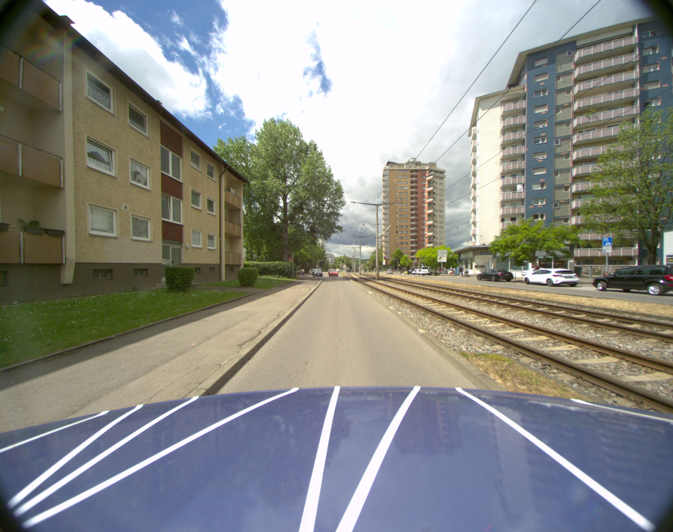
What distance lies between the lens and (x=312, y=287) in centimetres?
1831

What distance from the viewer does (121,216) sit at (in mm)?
11018

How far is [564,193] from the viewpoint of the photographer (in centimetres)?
4135

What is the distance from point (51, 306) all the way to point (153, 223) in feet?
21.4

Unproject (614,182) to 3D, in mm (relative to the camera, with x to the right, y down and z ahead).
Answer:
(36473, -11370, 31152)

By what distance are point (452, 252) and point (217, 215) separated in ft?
138

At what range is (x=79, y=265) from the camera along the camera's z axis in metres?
9.27

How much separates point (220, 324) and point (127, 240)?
28.8 ft

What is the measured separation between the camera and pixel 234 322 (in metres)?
6.84

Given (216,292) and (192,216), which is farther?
(192,216)

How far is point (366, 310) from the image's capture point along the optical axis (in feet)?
29.7

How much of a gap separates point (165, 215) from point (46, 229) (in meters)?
7.17

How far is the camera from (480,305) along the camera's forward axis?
1095 centimetres

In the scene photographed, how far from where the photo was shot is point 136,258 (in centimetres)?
1180

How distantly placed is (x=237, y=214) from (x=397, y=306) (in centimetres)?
1961

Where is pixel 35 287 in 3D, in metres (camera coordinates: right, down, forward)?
(-10.20, 0.65, 7.98)

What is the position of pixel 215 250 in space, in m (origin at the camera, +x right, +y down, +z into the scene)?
(-9.91, -1.51, 19.09)

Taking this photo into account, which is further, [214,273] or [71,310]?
[214,273]

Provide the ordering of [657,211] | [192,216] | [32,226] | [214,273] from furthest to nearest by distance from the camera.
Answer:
[657,211] > [214,273] > [192,216] > [32,226]

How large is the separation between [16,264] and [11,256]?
25 centimetres

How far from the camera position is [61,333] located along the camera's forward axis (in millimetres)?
4992

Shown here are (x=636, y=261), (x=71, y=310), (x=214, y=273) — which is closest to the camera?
(x=71, y=310)

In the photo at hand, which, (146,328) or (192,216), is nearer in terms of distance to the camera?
(146,328)
